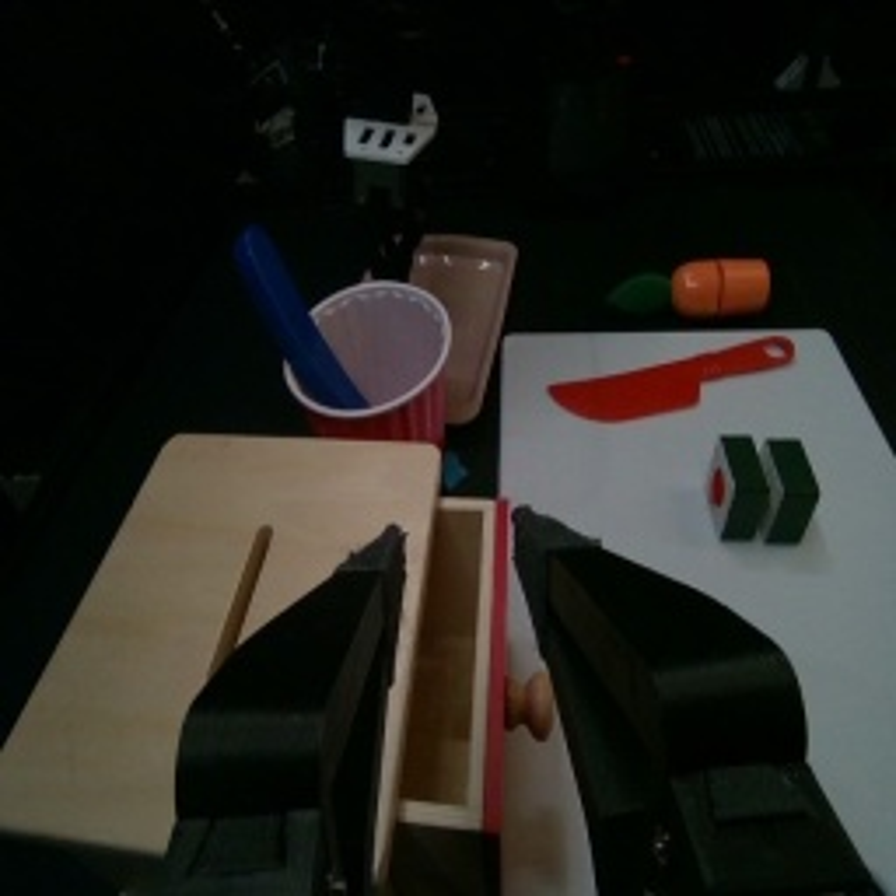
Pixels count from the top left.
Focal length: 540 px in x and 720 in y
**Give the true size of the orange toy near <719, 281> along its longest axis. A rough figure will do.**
0.07 meters

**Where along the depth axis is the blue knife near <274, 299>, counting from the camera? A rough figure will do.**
0.29 meters

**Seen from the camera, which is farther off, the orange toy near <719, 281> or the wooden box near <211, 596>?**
the orange toy

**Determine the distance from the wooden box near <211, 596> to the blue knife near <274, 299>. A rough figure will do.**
0.13 meters

